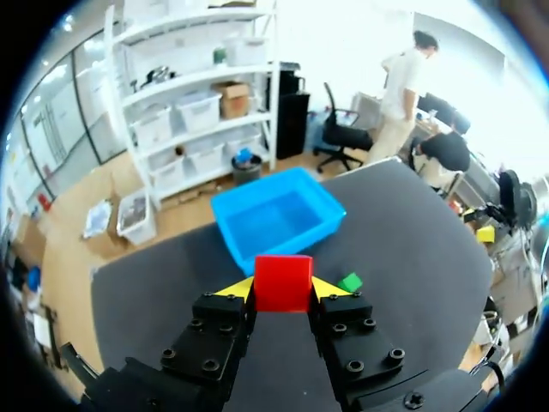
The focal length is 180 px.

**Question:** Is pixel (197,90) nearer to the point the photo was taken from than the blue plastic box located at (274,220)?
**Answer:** no

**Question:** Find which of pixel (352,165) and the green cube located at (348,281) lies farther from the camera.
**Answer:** pixel (352,165)

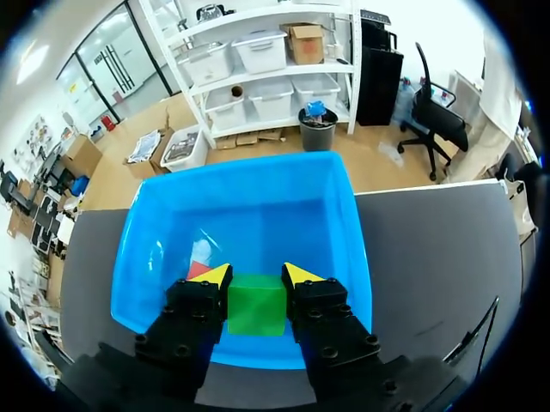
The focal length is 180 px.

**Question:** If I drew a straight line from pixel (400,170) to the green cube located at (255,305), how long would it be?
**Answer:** 136.5 centimeters

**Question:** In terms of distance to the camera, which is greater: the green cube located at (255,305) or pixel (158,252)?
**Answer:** pixel (158,252)

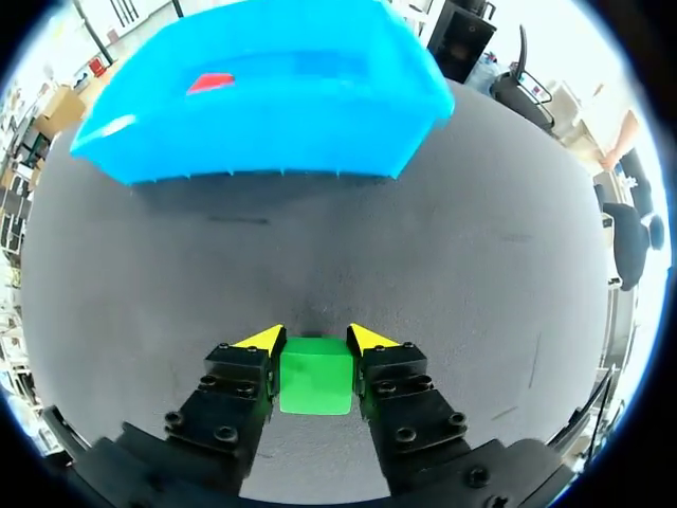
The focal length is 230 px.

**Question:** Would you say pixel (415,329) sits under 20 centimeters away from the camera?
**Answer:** yes

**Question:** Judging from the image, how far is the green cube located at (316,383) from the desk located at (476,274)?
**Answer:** 12.0 centimeters

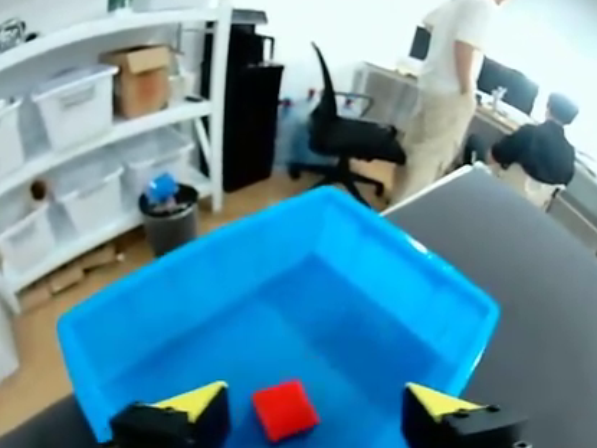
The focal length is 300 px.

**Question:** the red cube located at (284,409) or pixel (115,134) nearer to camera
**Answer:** the red cube located at (284,409)

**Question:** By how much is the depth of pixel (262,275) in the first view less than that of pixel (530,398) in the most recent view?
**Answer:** 8.1 centimeters

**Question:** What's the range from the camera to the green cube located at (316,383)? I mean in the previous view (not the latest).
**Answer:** 8.1 centimeters

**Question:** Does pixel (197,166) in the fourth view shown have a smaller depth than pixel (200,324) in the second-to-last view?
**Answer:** no

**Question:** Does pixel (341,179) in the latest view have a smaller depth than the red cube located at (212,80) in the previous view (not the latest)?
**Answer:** no

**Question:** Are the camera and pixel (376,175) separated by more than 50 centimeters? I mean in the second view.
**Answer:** yes

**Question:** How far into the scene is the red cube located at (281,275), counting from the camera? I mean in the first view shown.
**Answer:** 10.2 centimeters

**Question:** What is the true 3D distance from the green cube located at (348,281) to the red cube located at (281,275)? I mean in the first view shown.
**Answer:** 24.7 centimeters

